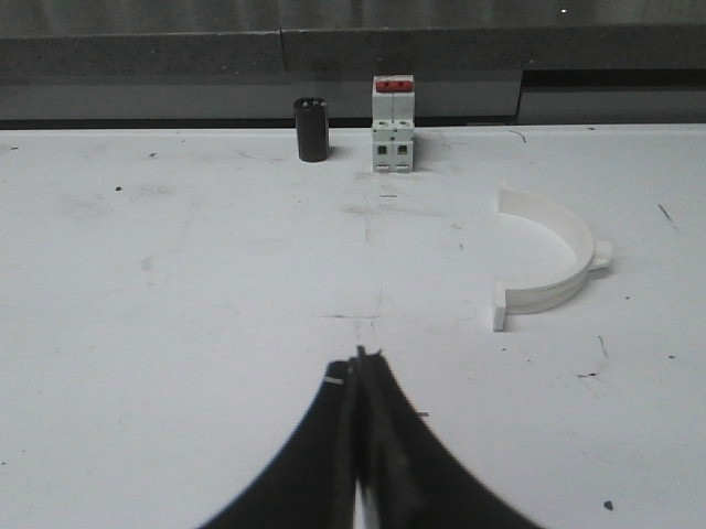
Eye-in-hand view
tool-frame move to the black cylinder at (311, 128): left by 3.9 cm, up by 0.5 cm, forward by 38.9 cm
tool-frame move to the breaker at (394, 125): right by 3.2 cm, up by 1.1 cm, forward by 36.5 cm
